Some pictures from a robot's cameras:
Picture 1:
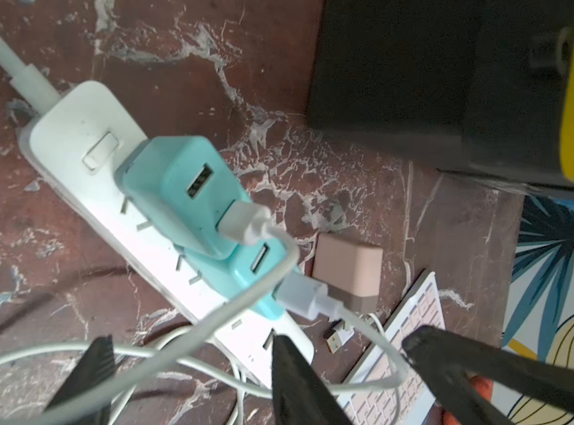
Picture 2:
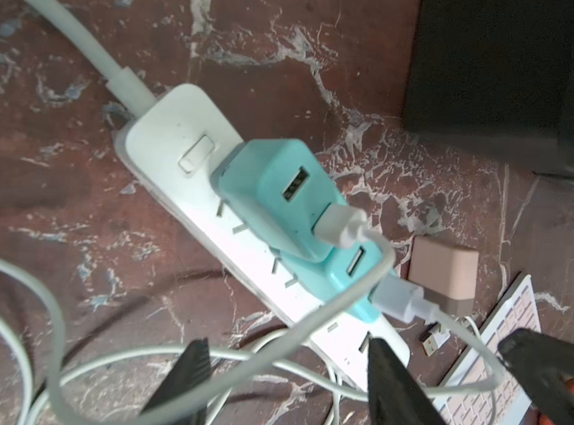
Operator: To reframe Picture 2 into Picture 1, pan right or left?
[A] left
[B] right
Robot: B
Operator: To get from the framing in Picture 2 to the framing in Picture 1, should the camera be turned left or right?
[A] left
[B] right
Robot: B
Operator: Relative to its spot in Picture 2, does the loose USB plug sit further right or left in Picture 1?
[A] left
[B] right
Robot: A
